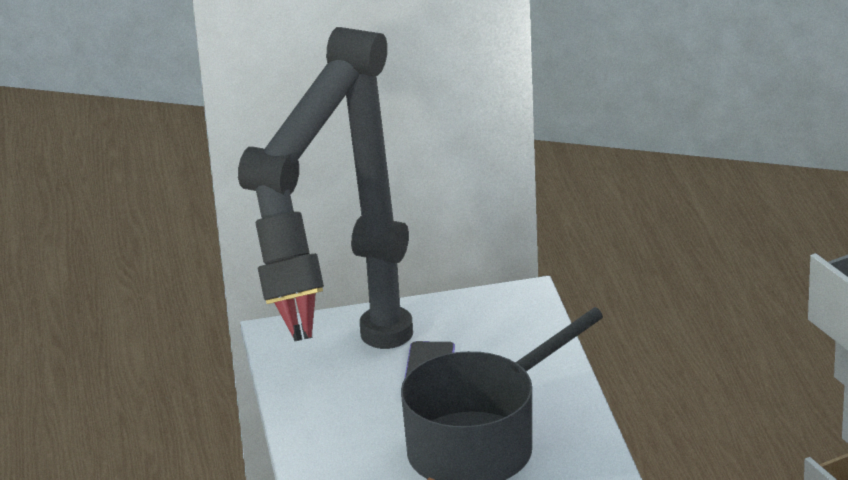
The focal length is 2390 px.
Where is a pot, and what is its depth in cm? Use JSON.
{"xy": [473, 402], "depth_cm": 375.9}
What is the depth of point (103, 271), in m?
5.943
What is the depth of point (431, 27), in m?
3.978
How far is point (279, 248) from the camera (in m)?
3.634
